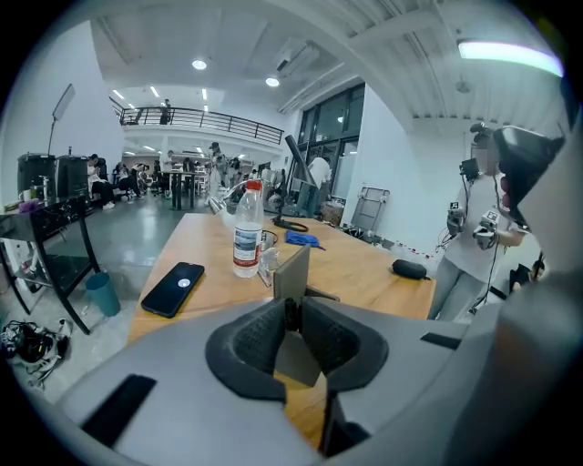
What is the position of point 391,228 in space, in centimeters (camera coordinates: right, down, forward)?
(197.2, -5.4, 237.1)

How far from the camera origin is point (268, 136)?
16.696ft

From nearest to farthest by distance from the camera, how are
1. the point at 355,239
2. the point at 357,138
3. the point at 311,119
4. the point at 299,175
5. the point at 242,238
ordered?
the point at 242,238 → the point at 299,175 → the point at 355,239 → the point at 357,138 → the point at 311,119

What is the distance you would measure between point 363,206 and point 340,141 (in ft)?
7.370

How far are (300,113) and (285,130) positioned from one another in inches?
38.29

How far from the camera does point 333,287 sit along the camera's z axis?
13.47 inches

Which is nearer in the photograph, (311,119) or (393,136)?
(393,136)

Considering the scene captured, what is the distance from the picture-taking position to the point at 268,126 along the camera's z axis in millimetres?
4922

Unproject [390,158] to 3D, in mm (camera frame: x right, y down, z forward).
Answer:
(2024, -1497, 2263)

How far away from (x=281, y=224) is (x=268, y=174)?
5744mm

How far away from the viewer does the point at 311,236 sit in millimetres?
706

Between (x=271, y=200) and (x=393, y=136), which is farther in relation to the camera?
(x=271, y=200)

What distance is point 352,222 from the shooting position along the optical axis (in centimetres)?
303.6

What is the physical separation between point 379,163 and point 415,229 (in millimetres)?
1565

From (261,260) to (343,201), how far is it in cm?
373.7

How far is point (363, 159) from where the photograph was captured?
2781mm

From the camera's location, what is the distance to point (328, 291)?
1.047 ft

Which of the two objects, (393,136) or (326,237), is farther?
(393,136)

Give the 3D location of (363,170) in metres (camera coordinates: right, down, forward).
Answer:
(1.661, -1.423, 2.832)

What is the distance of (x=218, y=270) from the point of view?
0.314m

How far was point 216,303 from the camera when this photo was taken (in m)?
0.220

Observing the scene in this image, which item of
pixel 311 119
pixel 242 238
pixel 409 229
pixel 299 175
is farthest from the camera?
pixel 311 119

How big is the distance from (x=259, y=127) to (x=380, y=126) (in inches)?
179.27
